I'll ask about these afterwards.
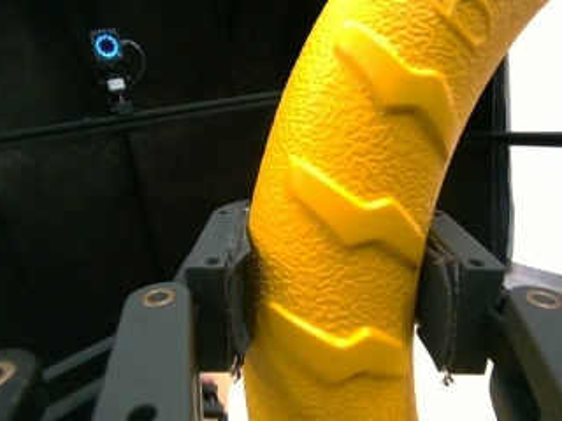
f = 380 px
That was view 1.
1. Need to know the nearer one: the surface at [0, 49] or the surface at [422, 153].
The surface at [422, 153]
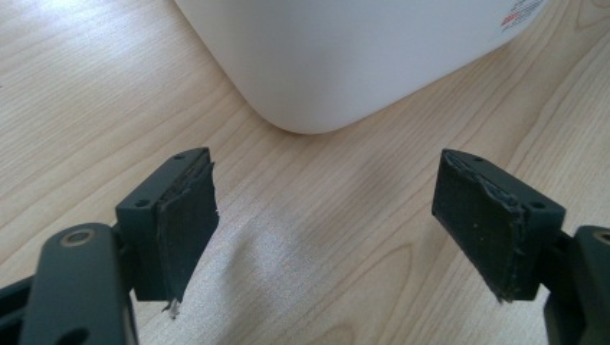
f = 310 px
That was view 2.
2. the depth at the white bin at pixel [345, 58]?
Roughly 10.3 centimeters
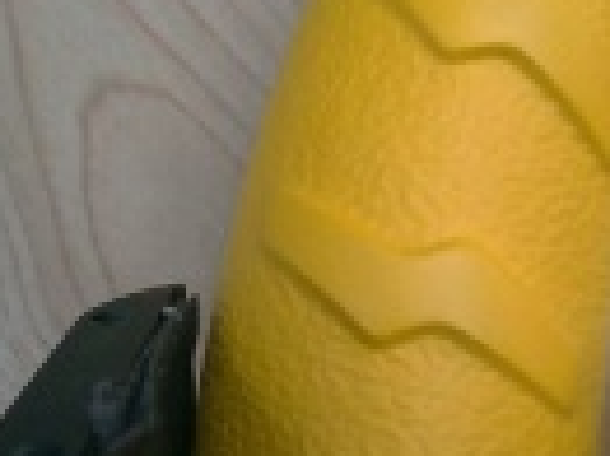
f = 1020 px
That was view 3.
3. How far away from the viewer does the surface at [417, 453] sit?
Roughly 8.4 centimeters
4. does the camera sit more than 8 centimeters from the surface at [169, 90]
Yes
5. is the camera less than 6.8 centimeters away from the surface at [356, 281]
No
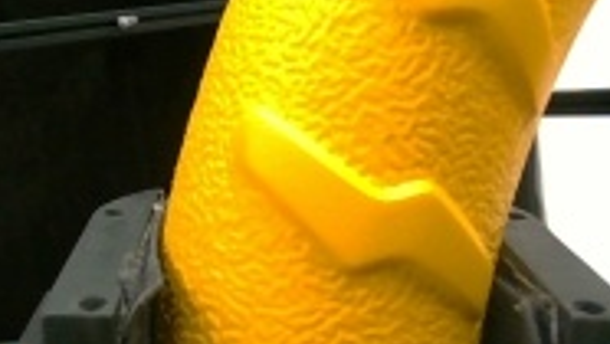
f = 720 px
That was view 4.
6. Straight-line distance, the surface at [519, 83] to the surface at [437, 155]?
Roughly 1.2 centimeters
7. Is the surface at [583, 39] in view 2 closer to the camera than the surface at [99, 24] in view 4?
Yes
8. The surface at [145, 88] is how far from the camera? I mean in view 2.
Roughly 16.5 centimeters
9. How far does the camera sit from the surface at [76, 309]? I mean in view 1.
Roughly 120.7 centimeters
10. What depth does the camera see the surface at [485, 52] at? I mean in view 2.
Roughly 16.2 centimeters
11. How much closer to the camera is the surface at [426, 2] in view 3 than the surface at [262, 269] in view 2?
2.9 centimeters
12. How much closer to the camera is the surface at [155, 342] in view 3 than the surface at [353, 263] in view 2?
4.1 centimeters
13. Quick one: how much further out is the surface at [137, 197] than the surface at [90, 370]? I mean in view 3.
Roughly 5.3 centimeters
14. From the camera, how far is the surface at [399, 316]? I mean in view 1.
Roughly 8.0 centimeters
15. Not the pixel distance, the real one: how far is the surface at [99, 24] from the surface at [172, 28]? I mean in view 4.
Roughly 13.5 centimeters
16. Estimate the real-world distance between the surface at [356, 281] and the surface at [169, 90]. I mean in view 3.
Roughly 5.5 centimeters
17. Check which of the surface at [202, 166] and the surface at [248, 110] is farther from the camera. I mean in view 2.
The surface at [248, 110]
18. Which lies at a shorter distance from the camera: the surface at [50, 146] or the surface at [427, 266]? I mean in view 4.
The surface at [427, 266]
